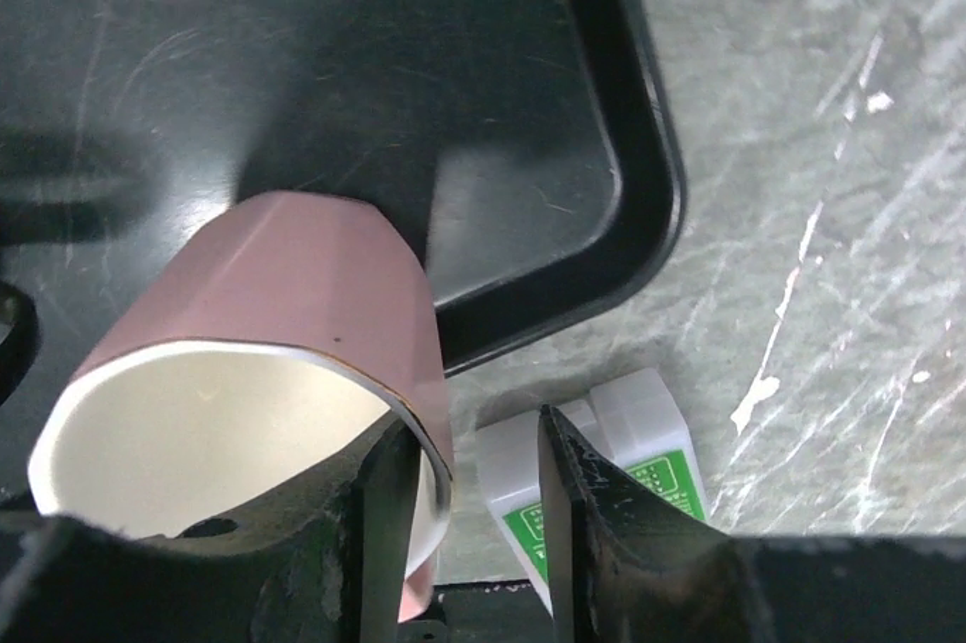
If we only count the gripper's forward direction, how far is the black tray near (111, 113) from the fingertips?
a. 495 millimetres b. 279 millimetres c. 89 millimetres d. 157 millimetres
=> c.
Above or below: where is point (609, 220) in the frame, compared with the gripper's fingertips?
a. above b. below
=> a.
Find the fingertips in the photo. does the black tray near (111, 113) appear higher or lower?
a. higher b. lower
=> a.
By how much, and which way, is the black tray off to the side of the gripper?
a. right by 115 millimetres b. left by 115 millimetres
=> b.
